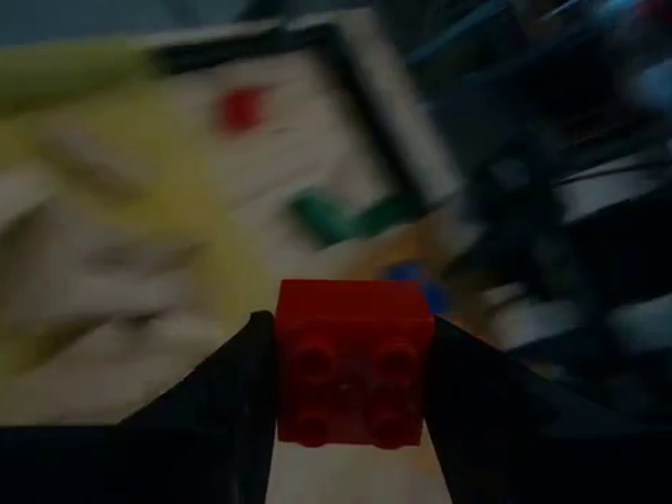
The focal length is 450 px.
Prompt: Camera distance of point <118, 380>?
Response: 25.1 centimetres.

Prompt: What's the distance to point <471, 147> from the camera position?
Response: 294.1 centimetres.

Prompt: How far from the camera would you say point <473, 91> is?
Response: 296.3 centimetres.

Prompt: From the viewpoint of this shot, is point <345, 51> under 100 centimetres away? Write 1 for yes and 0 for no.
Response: 1

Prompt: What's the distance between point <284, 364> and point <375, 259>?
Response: 44.4 centimetres.

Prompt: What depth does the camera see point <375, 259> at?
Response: 53.0 centimetres.

